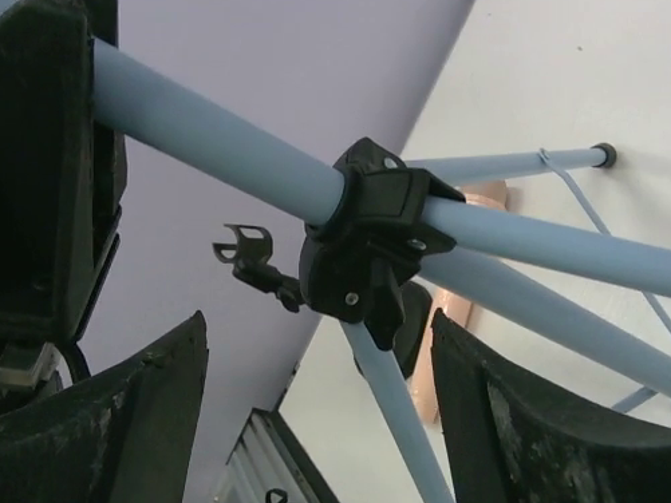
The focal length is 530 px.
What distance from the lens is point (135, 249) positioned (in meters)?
0.643

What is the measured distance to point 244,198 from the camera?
68.6 centimetres

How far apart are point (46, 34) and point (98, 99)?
0.069 ft

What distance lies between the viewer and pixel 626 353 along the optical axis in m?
0.243

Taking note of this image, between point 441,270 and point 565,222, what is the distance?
28.5cm

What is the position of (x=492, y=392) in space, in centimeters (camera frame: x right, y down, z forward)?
(2.7, 2.5, 9.1)

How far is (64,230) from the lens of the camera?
131mm

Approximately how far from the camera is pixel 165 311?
0.674m

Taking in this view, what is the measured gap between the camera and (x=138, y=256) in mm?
645

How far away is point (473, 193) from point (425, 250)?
0.331 meters

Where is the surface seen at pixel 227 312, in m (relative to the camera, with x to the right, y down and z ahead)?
(-0.145, 0.082, 0.708)

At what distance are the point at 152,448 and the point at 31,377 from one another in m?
0.061

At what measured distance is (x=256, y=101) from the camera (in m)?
0.666

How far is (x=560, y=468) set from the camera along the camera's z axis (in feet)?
0.206

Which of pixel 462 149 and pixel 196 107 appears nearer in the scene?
pixel 196 107

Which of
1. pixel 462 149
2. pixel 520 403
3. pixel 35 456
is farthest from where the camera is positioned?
pixel 462 149

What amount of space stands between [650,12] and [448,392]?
45.8 centimetres

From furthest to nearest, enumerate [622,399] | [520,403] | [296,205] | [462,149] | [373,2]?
1. [373,2]
2. [462,149]
3. [622,399]
4. [296,205]
5. [520,403]

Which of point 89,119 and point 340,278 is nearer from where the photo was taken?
point 89,119

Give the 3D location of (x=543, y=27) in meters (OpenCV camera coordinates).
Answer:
(0.219, -0.236, 0.551)

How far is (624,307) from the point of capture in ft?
1.173

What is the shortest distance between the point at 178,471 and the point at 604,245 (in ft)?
0.435

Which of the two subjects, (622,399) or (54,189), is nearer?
(54,189)
